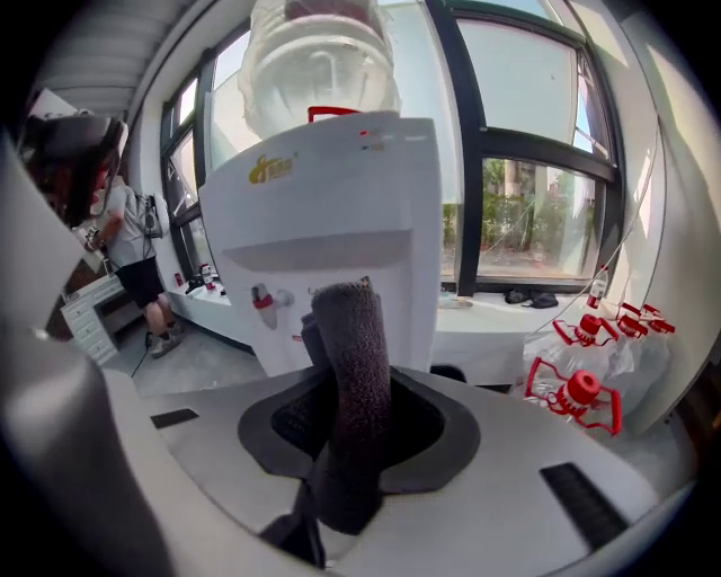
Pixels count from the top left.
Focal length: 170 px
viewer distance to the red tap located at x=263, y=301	190 mm
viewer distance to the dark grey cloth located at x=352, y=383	78 mm
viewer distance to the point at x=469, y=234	608 mm
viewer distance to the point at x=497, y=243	703 mm
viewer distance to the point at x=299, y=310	246 mm
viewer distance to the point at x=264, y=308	191 mm
